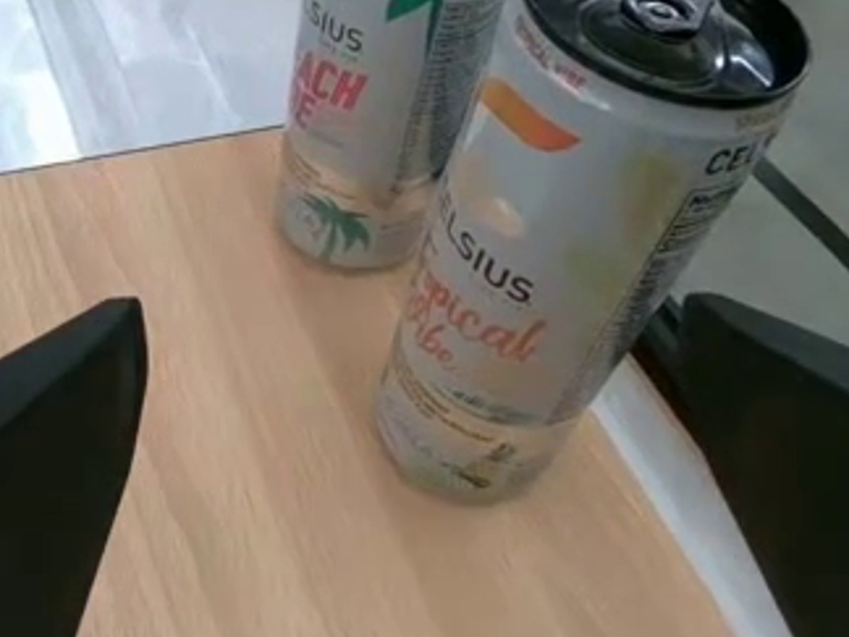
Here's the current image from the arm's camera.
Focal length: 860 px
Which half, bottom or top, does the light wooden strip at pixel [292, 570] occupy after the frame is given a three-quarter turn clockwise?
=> Bottom.
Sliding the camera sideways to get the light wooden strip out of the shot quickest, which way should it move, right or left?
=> Right.
